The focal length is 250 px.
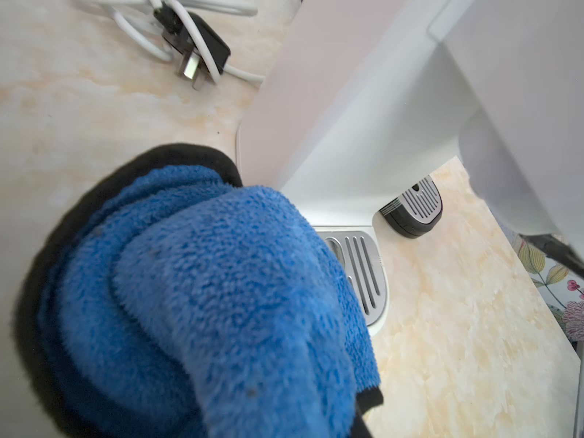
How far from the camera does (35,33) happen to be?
17.5 cm

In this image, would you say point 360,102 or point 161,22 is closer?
point 360,102

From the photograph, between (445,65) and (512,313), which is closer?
(445,65)

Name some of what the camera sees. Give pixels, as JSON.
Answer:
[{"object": "blue cloth", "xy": [227, 303]}]

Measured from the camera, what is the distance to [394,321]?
0.743ft

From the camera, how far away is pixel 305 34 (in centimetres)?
13.2

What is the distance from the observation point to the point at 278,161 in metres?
0.148

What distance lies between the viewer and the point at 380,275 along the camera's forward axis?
0.665ft

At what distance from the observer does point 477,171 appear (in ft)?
0.289

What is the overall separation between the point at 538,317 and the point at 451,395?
306mm

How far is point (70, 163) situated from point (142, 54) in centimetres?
11.2

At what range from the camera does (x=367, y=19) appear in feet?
0.300

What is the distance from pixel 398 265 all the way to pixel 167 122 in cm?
25.1

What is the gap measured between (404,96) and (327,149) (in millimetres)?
42

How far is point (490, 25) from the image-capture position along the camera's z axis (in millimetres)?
71

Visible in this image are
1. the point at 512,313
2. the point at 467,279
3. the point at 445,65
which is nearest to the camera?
the point at 445,65

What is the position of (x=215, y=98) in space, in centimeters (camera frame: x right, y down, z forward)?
(-6.9, -10.4, 23.0)

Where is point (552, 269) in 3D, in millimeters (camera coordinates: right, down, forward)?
(532, 97, 464)
